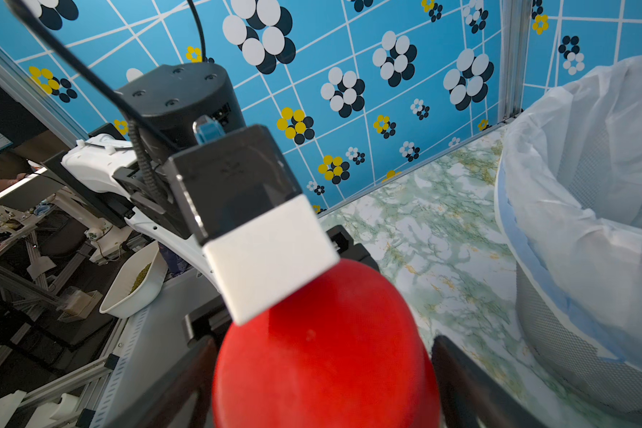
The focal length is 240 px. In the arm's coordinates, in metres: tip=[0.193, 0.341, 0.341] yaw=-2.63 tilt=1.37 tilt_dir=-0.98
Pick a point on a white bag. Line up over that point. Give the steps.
White bag: pixel (577, 143)
Spot straight below the gripper: (319, 349)
Offset right in the image ≈ 0.258 m
Offset up in the image ≈ 0.207 m
Image right, in the arm's axes = (cos(yaw), sin(yaw)) = (cos(-2.63), sin(-2.63)) = (-0.872, -0.490)
Image up, in the arm's axes = (-sin(yaw), cos(yaw)) = (0.490, -0.872)
Move = offset right × image right + offset up × image up = 0.258 × (-0.872, -0.490) + 0.207 × (0.490, -0.872) = (-0.124, -0.307) m
New position = tip + move = (0.193, 0.341) + (-0.124, -0.307) = (0.069, 0.034) m
Distance to move = √((-0.124)² + (-0.307)²) = 0.331 m
Lined up before moving (within 0.02 m)? 0.331 ≥ 0.02, so no
